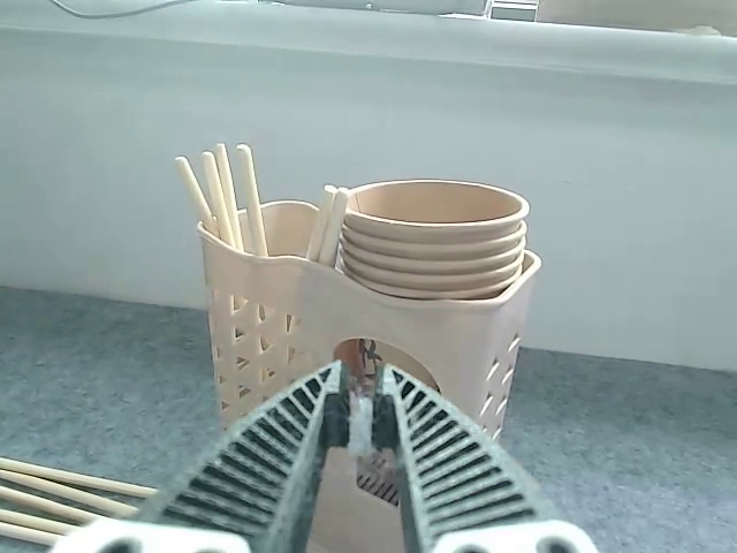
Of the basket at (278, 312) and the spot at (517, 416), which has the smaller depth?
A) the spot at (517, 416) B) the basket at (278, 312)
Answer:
B)
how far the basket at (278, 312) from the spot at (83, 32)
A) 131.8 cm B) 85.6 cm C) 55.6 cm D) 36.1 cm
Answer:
D)
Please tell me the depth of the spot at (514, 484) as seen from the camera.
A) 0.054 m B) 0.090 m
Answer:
B)
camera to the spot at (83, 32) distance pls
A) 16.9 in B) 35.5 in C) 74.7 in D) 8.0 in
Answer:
A)
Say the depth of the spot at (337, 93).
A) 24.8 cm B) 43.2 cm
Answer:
B)
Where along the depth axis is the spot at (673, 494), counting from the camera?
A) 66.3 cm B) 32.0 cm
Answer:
B)
